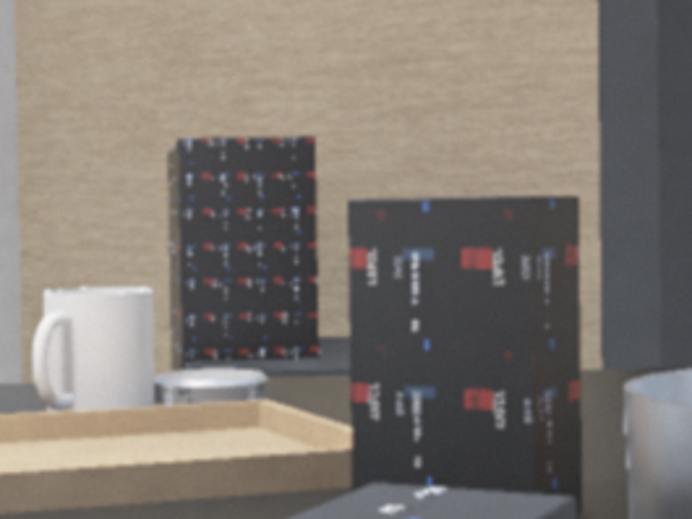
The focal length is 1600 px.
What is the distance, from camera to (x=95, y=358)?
3.664ft

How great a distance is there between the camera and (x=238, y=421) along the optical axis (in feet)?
3.692

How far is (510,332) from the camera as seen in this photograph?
77.5 centimetres

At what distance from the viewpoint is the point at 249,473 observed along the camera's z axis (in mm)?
882

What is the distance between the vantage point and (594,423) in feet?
3.807

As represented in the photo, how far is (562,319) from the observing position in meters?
0.803

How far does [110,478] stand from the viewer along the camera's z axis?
2.797ft

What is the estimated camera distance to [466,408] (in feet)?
2.586
